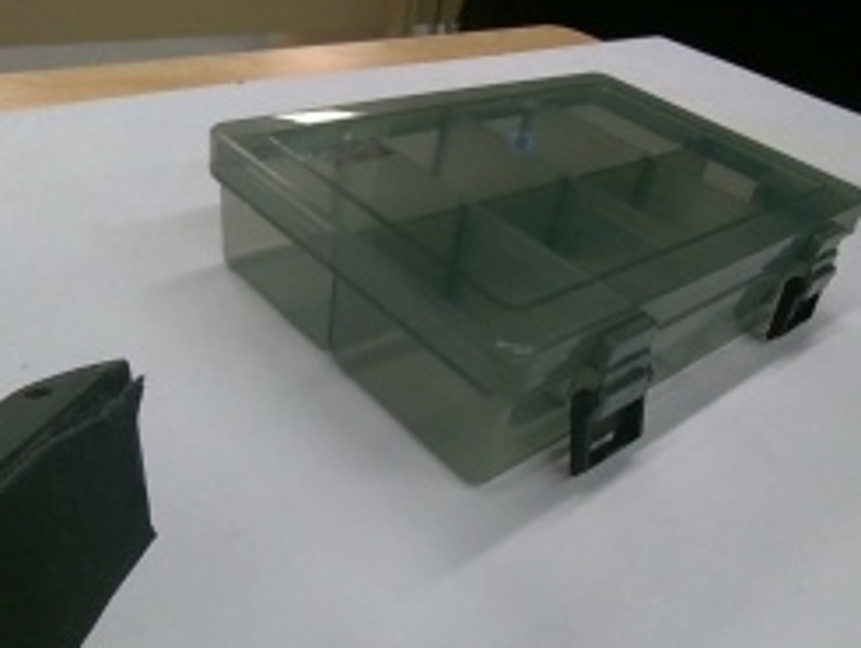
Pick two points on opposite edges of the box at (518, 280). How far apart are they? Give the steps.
Physical size ≈ 19.1 cm
Endpoints: (282, 311), (841, 239)
Apparent size = √((841 − 282)² + (311 − 239)²) = 564 px
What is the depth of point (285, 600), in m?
0.162
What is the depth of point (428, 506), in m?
0.189
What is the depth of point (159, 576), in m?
0.162
